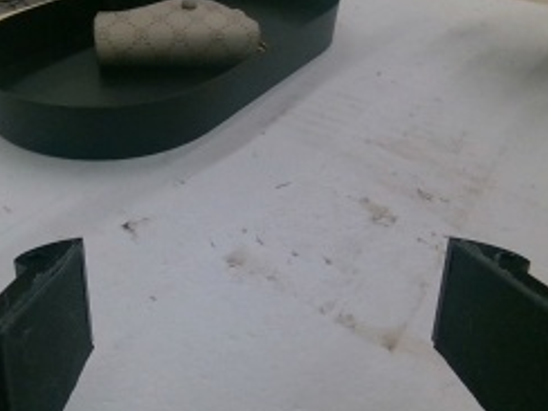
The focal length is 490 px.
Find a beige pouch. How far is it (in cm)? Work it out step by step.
Position in the image: (183, 32)
Opposite edges: (95, 31), (259, 31)
Span in pixels = 259 - 95 = 164 px
Actual span ≈ 10.7 cm
Depth = focal length × actual span / span in pixels = 490 × 10.7 / 164 = 32.0 cm
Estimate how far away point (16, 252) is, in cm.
20.8
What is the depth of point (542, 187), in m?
0.259
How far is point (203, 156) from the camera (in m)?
0.267
